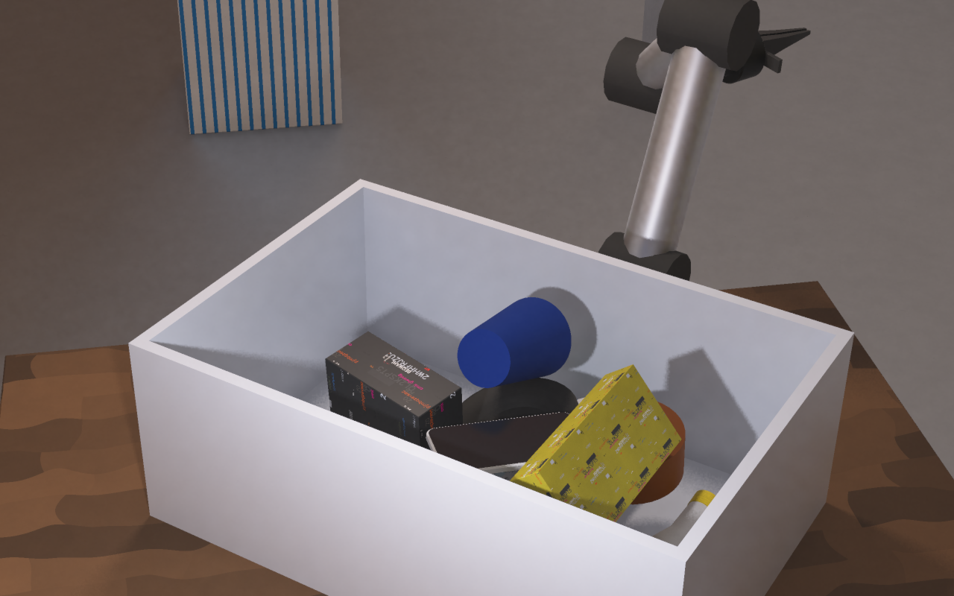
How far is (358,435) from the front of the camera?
4.809 feet

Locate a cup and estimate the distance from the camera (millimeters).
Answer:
(516, 345), 1609 millimeters

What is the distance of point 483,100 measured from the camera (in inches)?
159.97

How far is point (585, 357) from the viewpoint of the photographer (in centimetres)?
179.9

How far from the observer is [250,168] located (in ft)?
12.27

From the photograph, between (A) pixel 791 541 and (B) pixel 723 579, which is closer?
(B) pixel 723 579

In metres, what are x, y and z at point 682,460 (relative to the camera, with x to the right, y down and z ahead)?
(0.205, 0.163, 1.612)

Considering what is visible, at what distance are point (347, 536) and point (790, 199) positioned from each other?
7.585 ft

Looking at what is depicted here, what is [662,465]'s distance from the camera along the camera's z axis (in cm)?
158.0

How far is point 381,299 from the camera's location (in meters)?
1.93

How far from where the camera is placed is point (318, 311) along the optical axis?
1851 millimetres

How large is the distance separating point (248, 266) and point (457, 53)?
267.6 centimetres

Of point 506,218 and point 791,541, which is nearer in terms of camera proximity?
point 791,541

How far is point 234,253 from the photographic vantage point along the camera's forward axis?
134.64 inches

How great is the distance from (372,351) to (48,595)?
0.40 m

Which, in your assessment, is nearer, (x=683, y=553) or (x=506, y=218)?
(x=683, y=553)

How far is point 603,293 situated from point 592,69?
8.395 feet

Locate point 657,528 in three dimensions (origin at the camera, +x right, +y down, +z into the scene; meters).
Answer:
(0.189, 0.242, 1.690)
